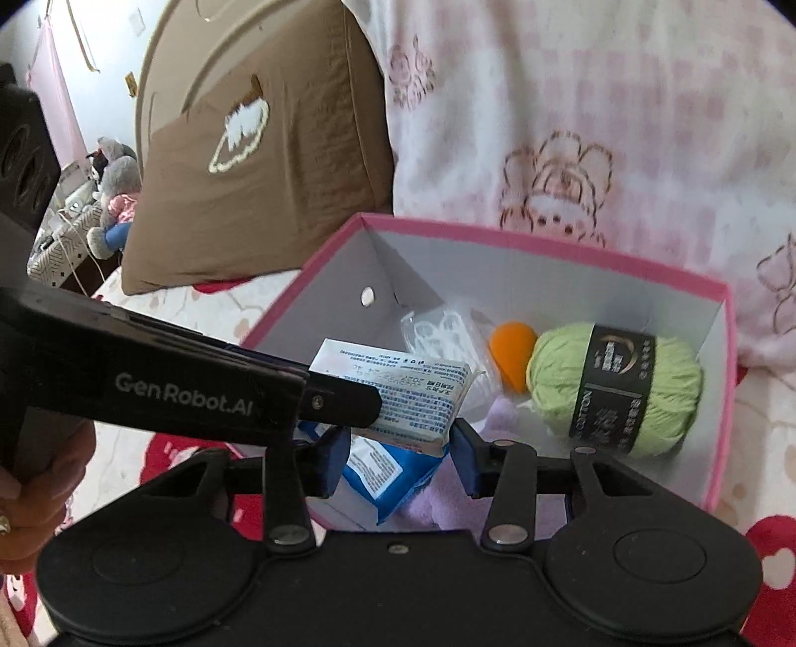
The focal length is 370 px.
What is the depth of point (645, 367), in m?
0.176
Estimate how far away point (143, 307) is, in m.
0.577
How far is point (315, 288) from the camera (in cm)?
28.4
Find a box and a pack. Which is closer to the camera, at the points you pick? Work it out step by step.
Box: at (547, 244), depth ≈ 21.6 cm
Pack: at (398, 393), depth ≈ 14.3 cm
Comparison: 14.3 < 21.6
Answer: pack
